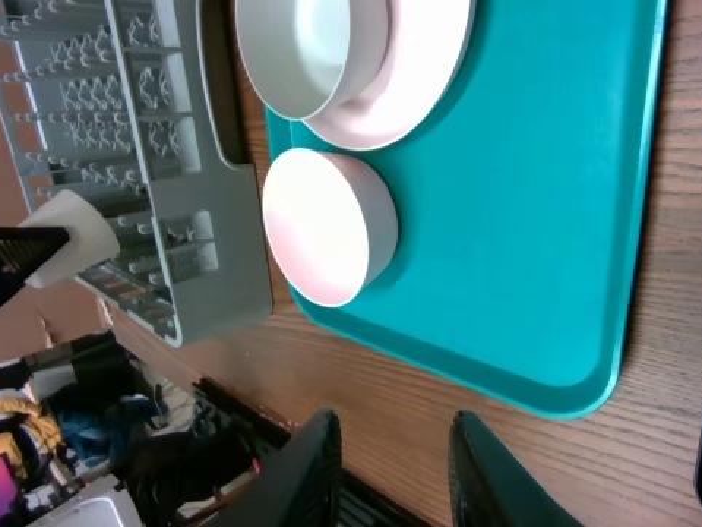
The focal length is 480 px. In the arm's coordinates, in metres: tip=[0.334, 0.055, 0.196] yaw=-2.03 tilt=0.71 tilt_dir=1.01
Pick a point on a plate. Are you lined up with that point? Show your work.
Plate: pixel (375, 119)
Spot straight below the gripper: (654, 222)
Error right in the picture ≈ -0.180 m
Error up in the picture ≈ 0.042 m
Picture right, in the arm's axes = (cos(yaw), sin(yaw)) = (cos(-2.03), sin(-2.03)) = (-0.443, -0.896)
Picture up, in the arm's axes = (-sin(yaw), cos(yaw)) = (0.896, -0.443)
Move = error right · picture right + error up · picture up = -0.180 · (-0.443, -0.896) + 0.042 · (0.896, -0.443) = (0.117, 0.143) m
Target = tip + move = (0.334, 0.055) + (0.117, 0.143) = (0.451, 0.198) m
Distance to move = √(0.117² + 0.143²) = 0.185 m
Lined up (within 0.02 m)? 0.185 ≥ 0.02, so no
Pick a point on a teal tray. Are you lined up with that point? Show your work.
Teal tray: pixel (495, 305)
Spot straight below the gripper: (654, 222)
Error right in the picture ≈ -0.086 m
Error up in the picture ≈ -0.075 m
Picture right, in the arm's axes = (cos(yaw), sin(yaw)) = (cos(-2.03), sin(-2.03)) = (-0.443, -0.896)
Picture up, in the arm's axes = (-sin(yaw), cos(yaw)) = (0.896, -0.443)
Move = error right · picture right + error up · picture up = -0.086 · (-0.443, -0.896) + (-0.075) · (0.896, -0.443) = (-0.029, 0.110) m
Target = tip + move = (0.334, 0.055) + (-0.029, 0.110) = (0.305, 0.165) m
Distance to move = √((-0.029)² + 0.110²) = 0.114 m
Lined up (within 0.02 m)? 0.114 ≥ 0.02, so no
